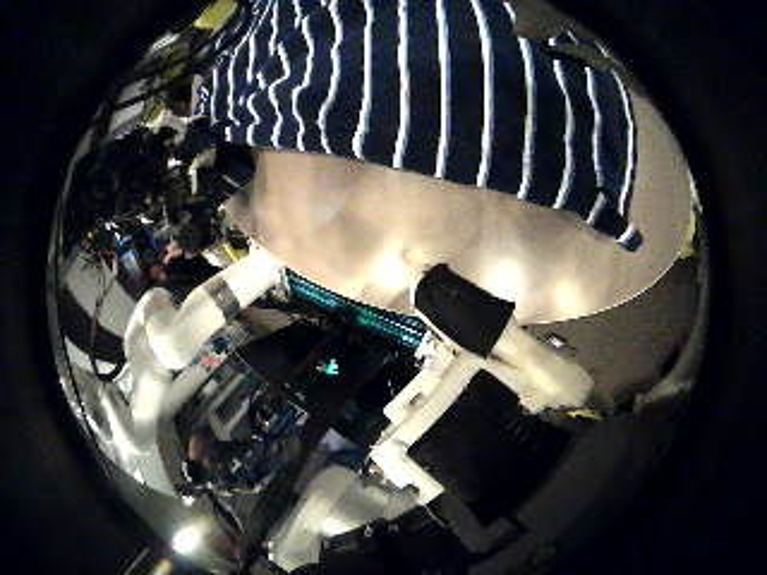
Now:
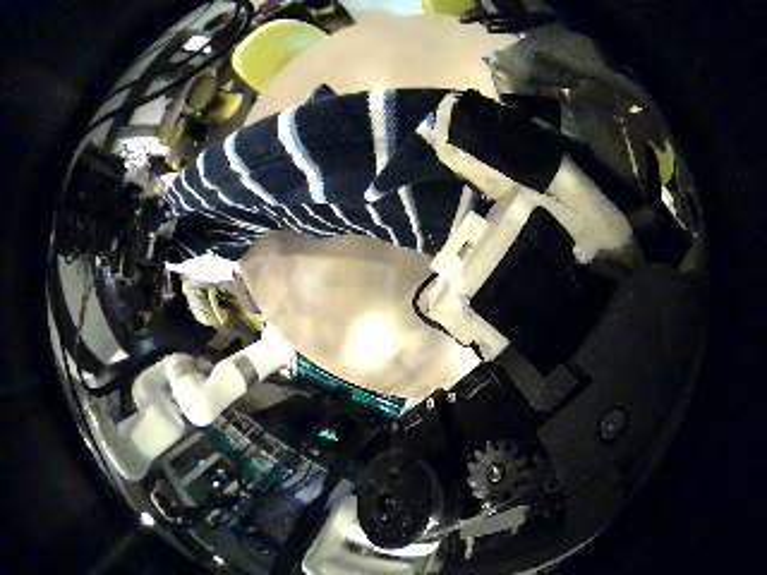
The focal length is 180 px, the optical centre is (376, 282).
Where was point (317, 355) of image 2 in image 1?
[295, 260]
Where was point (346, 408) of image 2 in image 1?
[349, 331]
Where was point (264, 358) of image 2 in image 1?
[246, 279]
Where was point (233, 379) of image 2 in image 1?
[208, 309]
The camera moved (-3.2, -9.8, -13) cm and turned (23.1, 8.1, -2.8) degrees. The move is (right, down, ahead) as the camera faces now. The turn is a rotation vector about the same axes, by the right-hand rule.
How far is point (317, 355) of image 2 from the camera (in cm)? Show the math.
Same point in image 1: (295, 260)
Lens distortion: small
Corrected for the turn = (295, 260) rotated by (-23.1, -8.1, 2.8) degrees = (258, 330)
Disparity in x = 258 - 317 = -59 px
Pixels from centre = 258 - 376 = -118 px
Depth = (focal length * move right - pixels from centre * move ahead) / disparity = (180 * (-3.2) - (-118) * (-13)) / (-59) = (-576 - 1534) / (-59) = -2110 / (-59) = 35.8 cm
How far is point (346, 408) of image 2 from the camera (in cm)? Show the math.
Same point in image 1: (349, 331)
Lens distortion: too large to triangulate
Depth ≈ 43.2 cm
